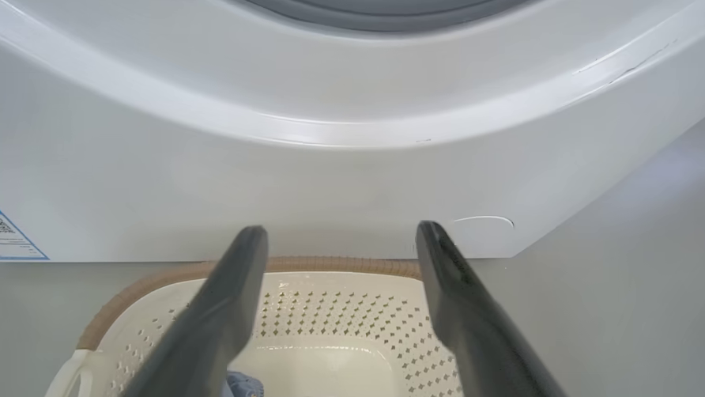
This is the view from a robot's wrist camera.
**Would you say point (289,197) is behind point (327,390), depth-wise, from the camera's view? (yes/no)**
no

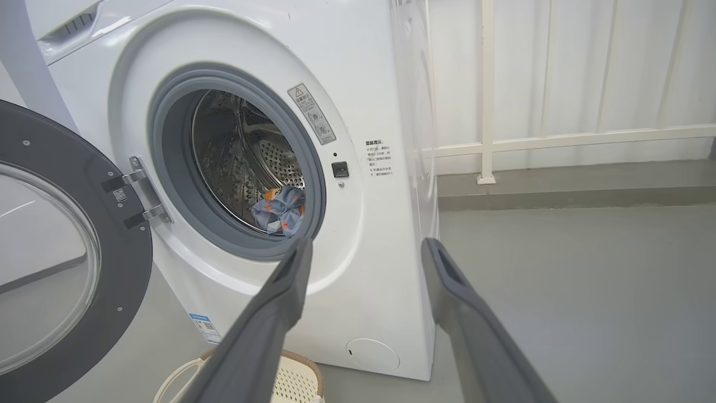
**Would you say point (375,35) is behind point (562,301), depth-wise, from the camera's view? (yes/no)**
no

